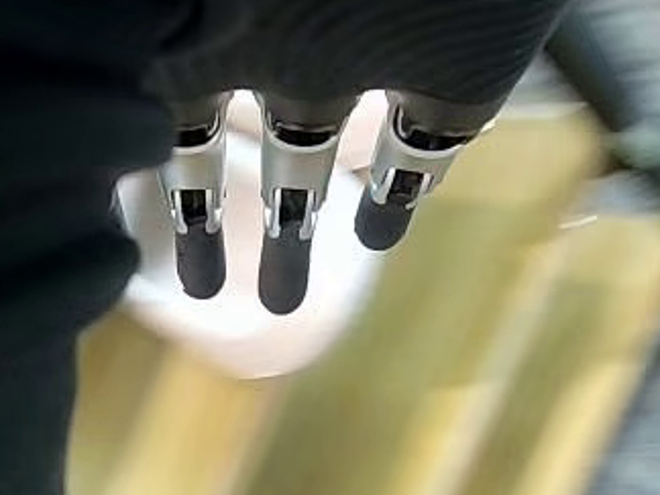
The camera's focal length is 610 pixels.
- Can you measure the point at (19, 225) to the point at (282, 218) (centimetres)? Roughly is fine.
- about 9 cm
- what depth is the point at (271, 290) at
(in centimetres) Roughly is fine.
- about 16 cm
- Depth estimate for the point at (19, 225), please. (in centimetres) Roughly is fine.
- about 5 cm
- By what amount is the point at (555, 68) deeper than the point at (282, 218) (centimetres)? Roughly is fine.
- about 17 cm
- the camera and the point at (74, 145) more than 3 cm apart?
- yes
